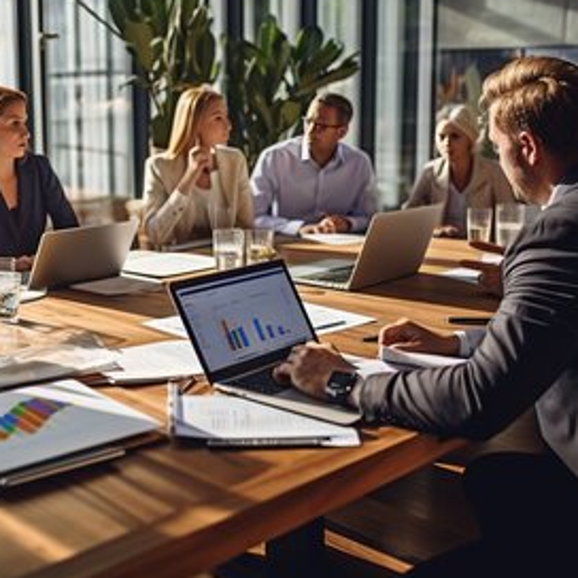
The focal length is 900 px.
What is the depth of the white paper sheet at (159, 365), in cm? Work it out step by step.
Edge pixels: (104, 373), (198, 358)
True size ≈ 18.0 cm
Apparent size = √((198 − 104)² + (373 − 358)²) = 95 px
Depth = focal length × true size ÷ apparent size = 900 × 18.0 ÷ 95 = 170.5 cm
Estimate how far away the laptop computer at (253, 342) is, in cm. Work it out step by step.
Edge pixels: (263, 261), (344, 424)
True size ≈ 32.9 cm
Apparent size = √((344 − 263)² + (424 − 261)²) = 182 px
Depth = focal length × true size ÷ apparent size = 900 × 32.9 ÷ 182 = 162.7 cm
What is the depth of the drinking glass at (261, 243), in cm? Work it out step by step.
Edge pixels: (261, 228), (261, 261)
True size ≈ 10.2 cm
Apparent size = 261 − 228 = 33 px
Depth = focal length × true size ÷ apparent size = 900 × 10.2 ÷ 33 = 278.2 cm
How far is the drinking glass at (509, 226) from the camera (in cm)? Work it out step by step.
Edge pixels: (508, 203), (507, 248)
True size ≈ 14.2 cm
Apparent size = √((508 − 507)² + (248 − 203)²) = 45 px
Depth = focal length × true size ÷ apparent size = 900 × 14.2 ÷ 45 = 284.0 cm
